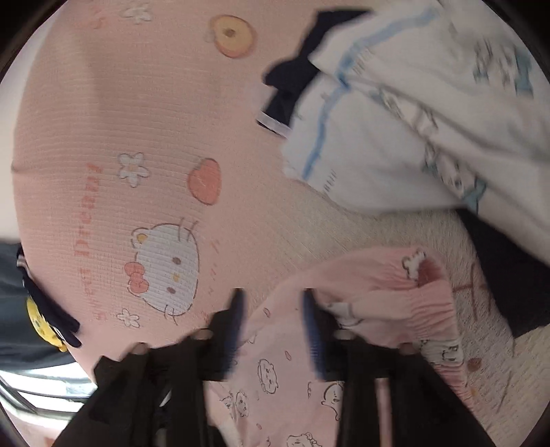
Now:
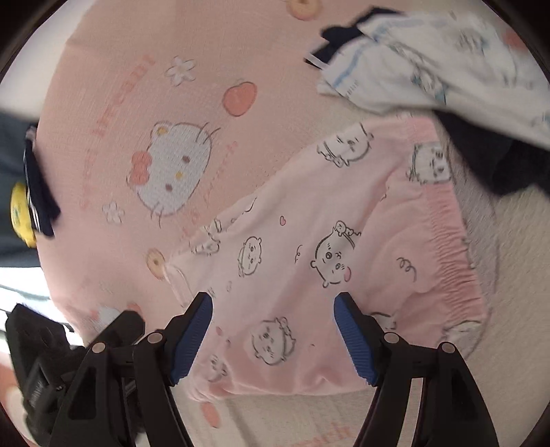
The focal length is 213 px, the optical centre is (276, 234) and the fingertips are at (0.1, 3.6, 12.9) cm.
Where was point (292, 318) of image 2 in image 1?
[315, 434]
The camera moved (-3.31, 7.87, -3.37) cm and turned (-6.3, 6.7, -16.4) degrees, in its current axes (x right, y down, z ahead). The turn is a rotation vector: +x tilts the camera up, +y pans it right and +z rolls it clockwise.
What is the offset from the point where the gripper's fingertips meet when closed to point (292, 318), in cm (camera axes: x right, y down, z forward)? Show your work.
Same point in image 1: (315, 434)
Lens distortion: too large to triangulate
Estimated depth ≈ 14.6 cm
Right of the camera ≈ 1.2 cm
Down from the camera ≈ 6.1 cm
From the fingertips = (right, down, depth) - fingertips = (1.2, 6.1, 14.6) - (0.1, 3.6, 12.9) = (1.1, 2.5, 1.7) cm
Between the fingers? no
